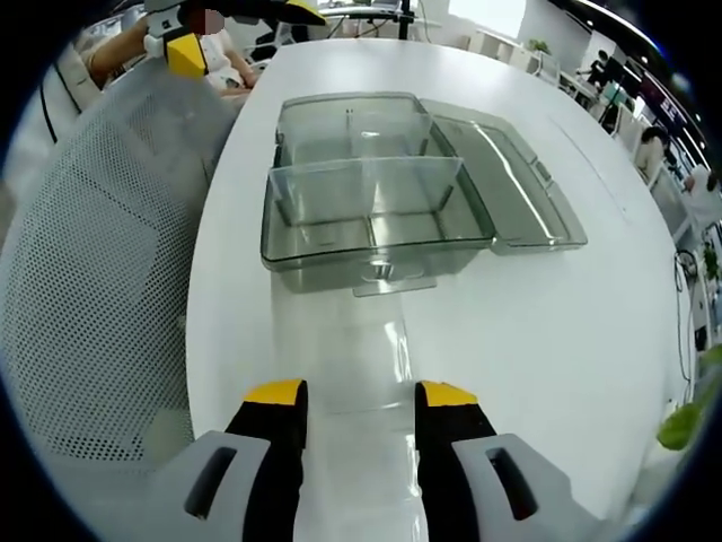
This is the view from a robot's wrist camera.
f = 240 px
Question: Given 9 centimeters, is point (388,278) nearer the camera than that?
A: No
B: Yes
Answer: A

Question: point (430,102) vs point (295,318), which is further away
A: point (430,102)
B: point (295,318)
Answer: A

Question: What's the range from the camera to point (373,184)?
A: 22 centimeters
B: 13 centimeters
C: 63 centimeters
D: 38 centimeters
Answer: B

Question: Guess how far point (499,418) is from the lens.
A: 11 centimeters
B: 18 centimeters
Answer: A

Question: Can you tell how far point (311,283) is from the camera?
A: 14 centimeters
B: 7 centimeters
Answer: A

Question: Could you estimate how far point (537,199) is from the camera?
A: 15 centimeters
B: 27 centimeters
Answer: A

Question: What's the spatial distance between point (430,102) and point (311,283)?
A: 13 centimeters
B: 9 centimeters
C: 20 centimeters
Answer: C

